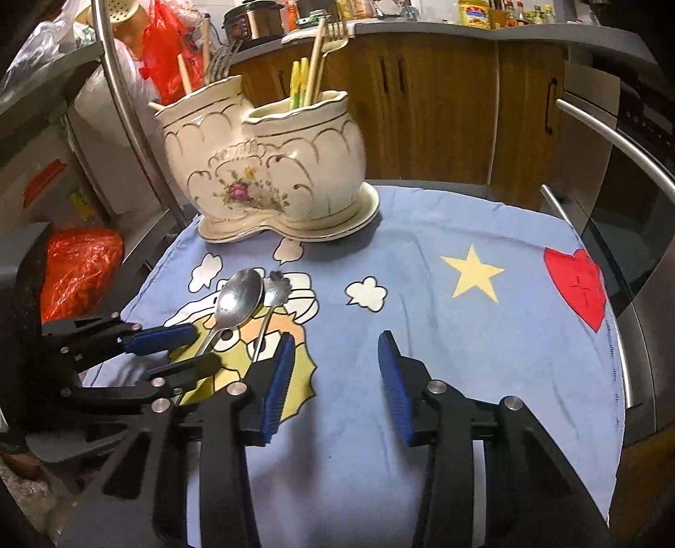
Prompt: Work out how far the large spoon at (238, 297) is from the point at (330, 118).
[a] 145 millimeters [b] 66 millimeters
Response: a

Prompt: How far is the point at (471, 300) from the point at (304, 175)?
[a] 74 millimeters [b] 139 millimeters
Response: b

Prompt: How far are the point at (552, 315) and the point at (278, 472) from each other?
[a] 203 millimeters [b] 631 millimeters [c] 358 millimeters
Response: a

Prompt: Given the large spoon at (238, 297) and the point at (330, 118), return the one closer to the camera.
[a] the point at (330, 118) [b] the large spoon at (238, 297)
Response: a

Prompt: In this picture, how far from the camera is the point at (552, 315)?
[a] 134 millimeters [b] 69 millimeters
Response: a

